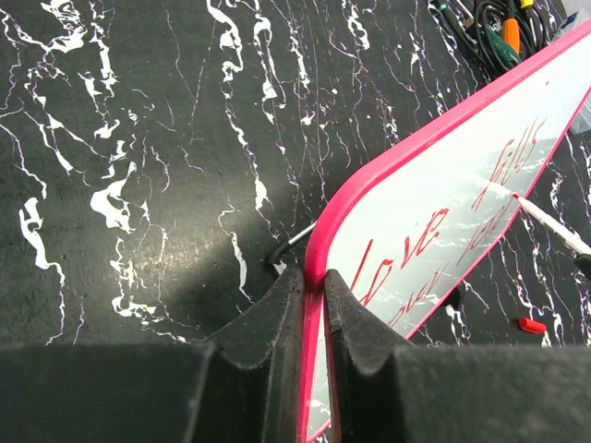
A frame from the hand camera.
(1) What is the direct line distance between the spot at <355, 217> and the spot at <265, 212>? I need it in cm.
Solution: About 24.4 cm, straight-line.
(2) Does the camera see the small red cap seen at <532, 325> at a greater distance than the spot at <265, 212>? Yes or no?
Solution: Yes.
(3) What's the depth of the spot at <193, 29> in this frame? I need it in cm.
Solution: 38.2 cm or so.
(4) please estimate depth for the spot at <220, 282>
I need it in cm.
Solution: Maybe 34.0 cm.
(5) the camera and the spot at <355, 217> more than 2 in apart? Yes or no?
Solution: Yes.
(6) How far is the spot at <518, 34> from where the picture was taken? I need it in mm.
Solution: 600 mm from the camera.
